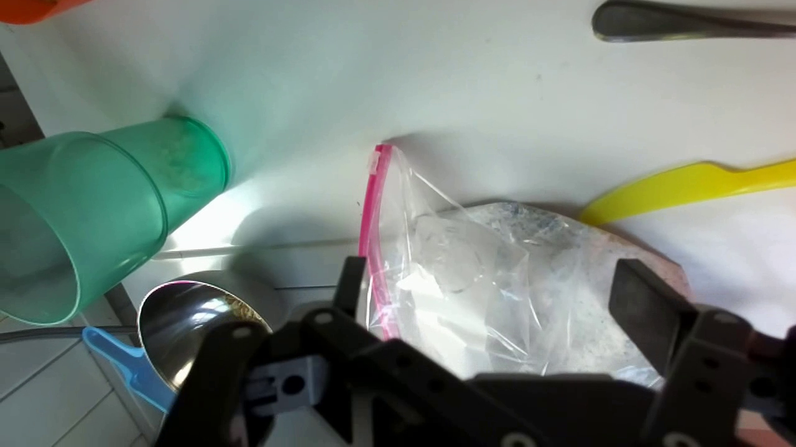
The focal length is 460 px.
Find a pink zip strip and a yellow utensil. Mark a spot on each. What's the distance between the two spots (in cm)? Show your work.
Pink zip strip: pixel (372, 205), depth ≈ 29.1 cm
Yellow utensil: pixel (696, 187), depth ≈ 25.9 cm
Difference in the image plane ≈ 18.5 cm
Depth difference = 29.1 − 25.9 = 3.2 cm
Distance = √(difference in the image plane² + depth difference²) = √(18.5² + 3.2²) = 18.8 cm
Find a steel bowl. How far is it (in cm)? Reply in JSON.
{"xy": [181, 329], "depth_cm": 35.1}
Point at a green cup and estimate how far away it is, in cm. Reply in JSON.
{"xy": [124, 192], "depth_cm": 23.7}
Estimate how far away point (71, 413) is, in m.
0.547
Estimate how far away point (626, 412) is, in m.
0.086
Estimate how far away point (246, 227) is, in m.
0.350
